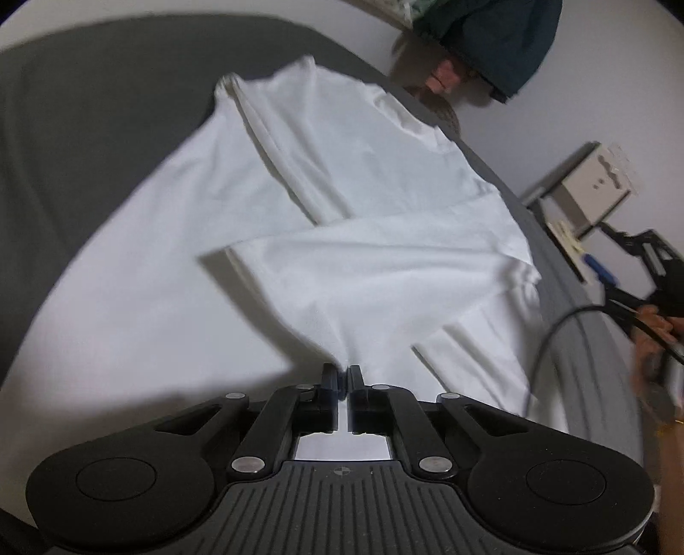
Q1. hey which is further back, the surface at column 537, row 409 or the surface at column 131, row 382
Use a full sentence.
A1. Of the surface at column 537, row 409 and the surface at column 131, row 382, the one farther from the camera is the surface at column 537, row 409.

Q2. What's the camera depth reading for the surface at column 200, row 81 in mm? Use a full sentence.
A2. The camera sees the surface at column 200, row 81 at a depth of 224 mm.

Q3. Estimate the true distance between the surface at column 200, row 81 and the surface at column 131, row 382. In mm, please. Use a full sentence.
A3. The distance of the surface at column 200, row 81 from the surface at column 131, row 382 is about 261 mm.

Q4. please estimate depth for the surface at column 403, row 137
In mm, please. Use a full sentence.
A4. The picture puts the surface at column 403, row 137 at a depth of 398 mm.

